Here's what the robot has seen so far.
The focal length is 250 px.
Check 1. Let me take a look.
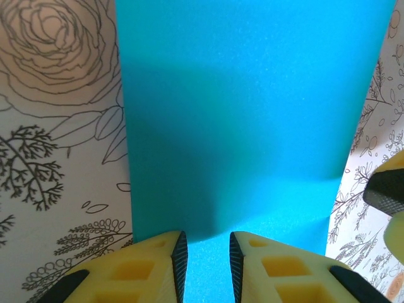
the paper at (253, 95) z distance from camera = 0.09 meters
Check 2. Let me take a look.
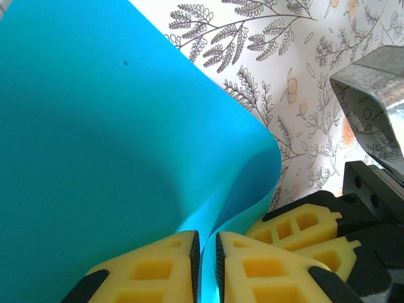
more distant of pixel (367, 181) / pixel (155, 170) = pixel (367, 181)
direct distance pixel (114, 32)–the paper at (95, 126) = 0.03 meters
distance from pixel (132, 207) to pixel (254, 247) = 0.04 meters
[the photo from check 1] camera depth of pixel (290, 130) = 0.11 meters
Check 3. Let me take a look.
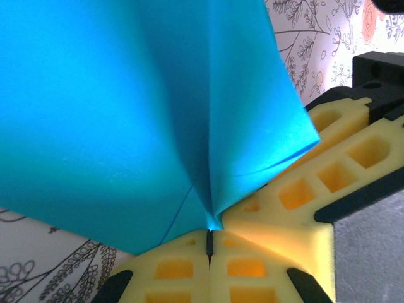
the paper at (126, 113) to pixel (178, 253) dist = 0.04 meters
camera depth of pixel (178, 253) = 0.07 meters
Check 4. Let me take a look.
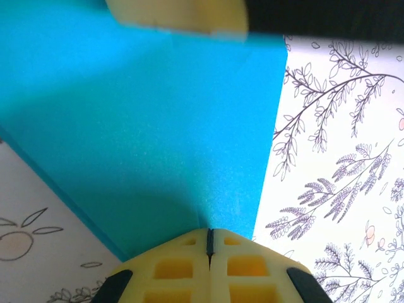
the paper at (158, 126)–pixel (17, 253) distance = 0.05 meters
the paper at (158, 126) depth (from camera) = 0.08 meters
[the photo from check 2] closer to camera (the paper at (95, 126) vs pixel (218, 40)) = the paper at (95, 126)
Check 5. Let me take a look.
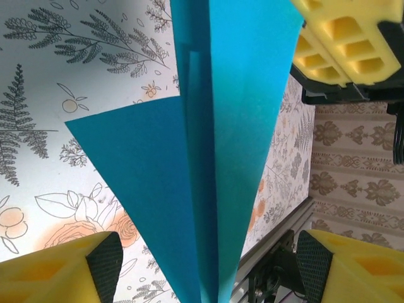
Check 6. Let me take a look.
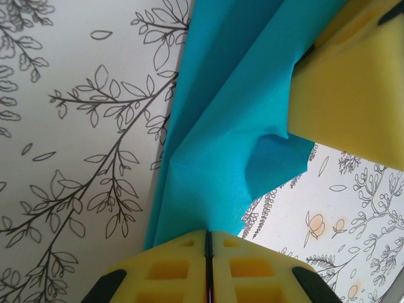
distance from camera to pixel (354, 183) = 0.13 meters
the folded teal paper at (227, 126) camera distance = 0.08 meters
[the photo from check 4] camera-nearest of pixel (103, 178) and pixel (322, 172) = pixel (103, 178)
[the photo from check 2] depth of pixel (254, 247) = 0.07 meters
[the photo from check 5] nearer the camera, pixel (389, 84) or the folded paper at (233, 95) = the folded paper at (233, 95)
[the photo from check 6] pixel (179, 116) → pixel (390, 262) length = 0.19 meters
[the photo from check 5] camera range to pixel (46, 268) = 0.07 meters
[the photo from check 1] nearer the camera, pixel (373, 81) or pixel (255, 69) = pixel (255, 69)
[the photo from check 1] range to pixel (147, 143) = 0.08 meters
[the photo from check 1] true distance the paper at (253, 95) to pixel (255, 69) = 0.01 meters
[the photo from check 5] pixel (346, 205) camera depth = 0.66 meters
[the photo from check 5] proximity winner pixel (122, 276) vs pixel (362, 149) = pixel (122, 276)
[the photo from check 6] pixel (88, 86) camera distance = 0.07 meters
